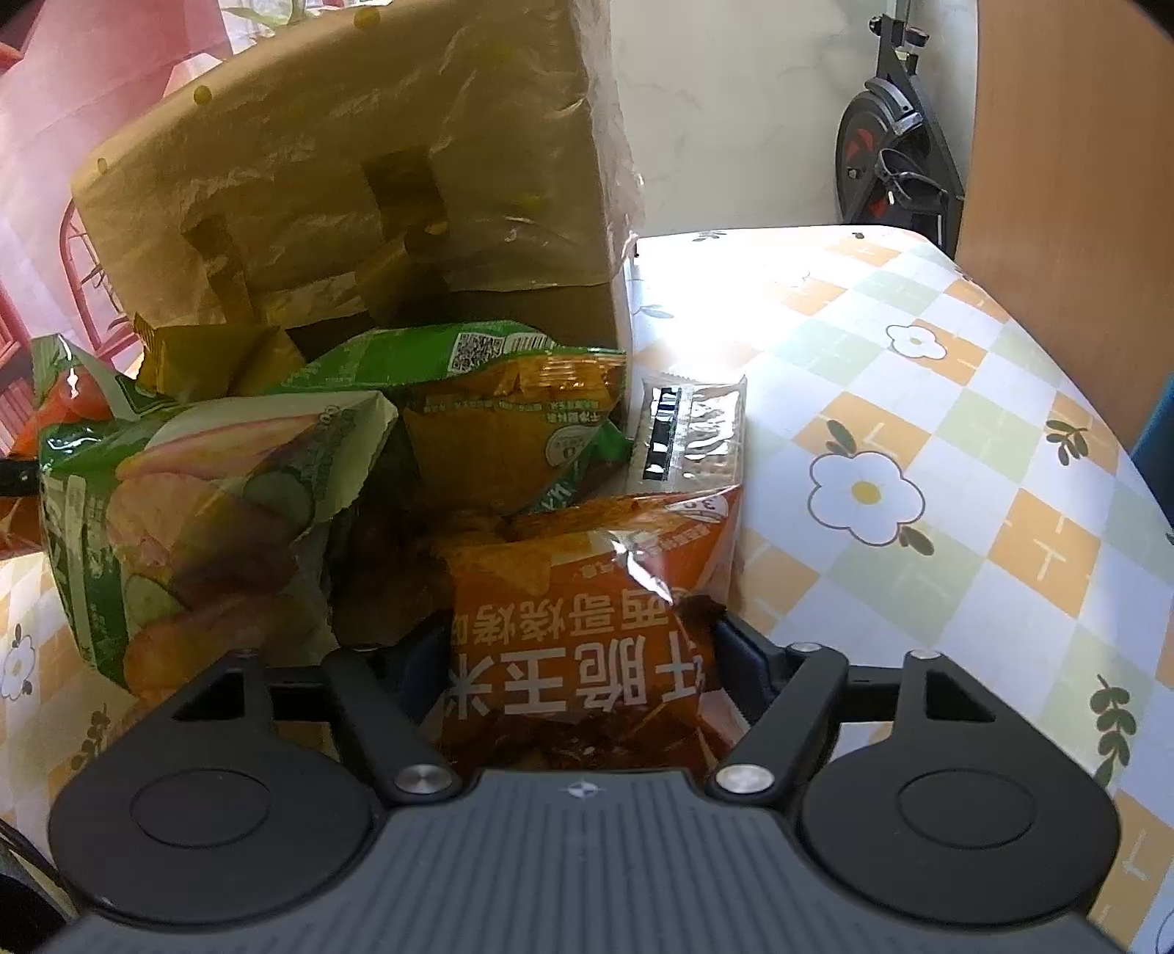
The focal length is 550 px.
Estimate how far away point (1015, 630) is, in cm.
16.2
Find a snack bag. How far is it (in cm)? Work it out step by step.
Pixel: (580, 624)
Endpoints: (453, 624), (707, 631)
Span in the image = √((707 − 453)² + (631 − 624)²) = 254 px
Actual span ≈ 5.9 cm
Depth = focal length × actual span ÷ span in the image = 550 × 5.9 ÷ 254 = 12.8 cm
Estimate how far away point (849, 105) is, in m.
1.041
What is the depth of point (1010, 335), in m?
0.286
